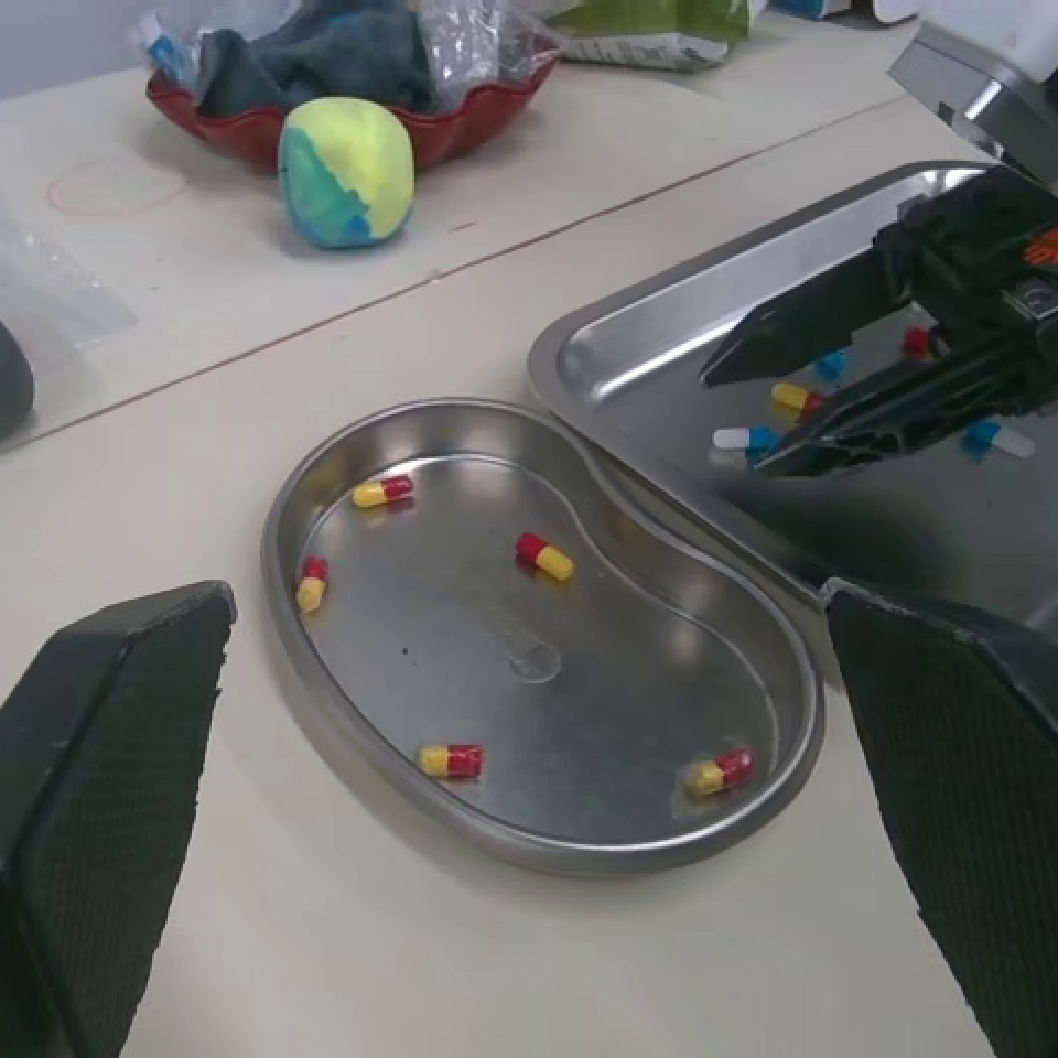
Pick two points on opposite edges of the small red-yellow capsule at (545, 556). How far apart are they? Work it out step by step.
True span ≈ 2.0 cm
Endpoints: (517, 540), (571, 571)
Span in pixels = √((571 − 517)² + (571 − 540)²) = 62 px
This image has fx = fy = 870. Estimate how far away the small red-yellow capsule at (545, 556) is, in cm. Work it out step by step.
Distance = focal length × true span ÷ span in pixels = 870 × 2.0 ÷ 62 = 28.1 cm
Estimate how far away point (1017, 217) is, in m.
0.237
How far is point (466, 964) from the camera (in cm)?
18.6
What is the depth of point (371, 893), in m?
0.197
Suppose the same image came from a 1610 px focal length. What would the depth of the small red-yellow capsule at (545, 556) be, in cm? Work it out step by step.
Distance = focal length × true span ÷ span in pixels = 1610 × 2.0 ÷ 62 = 51.9 cm
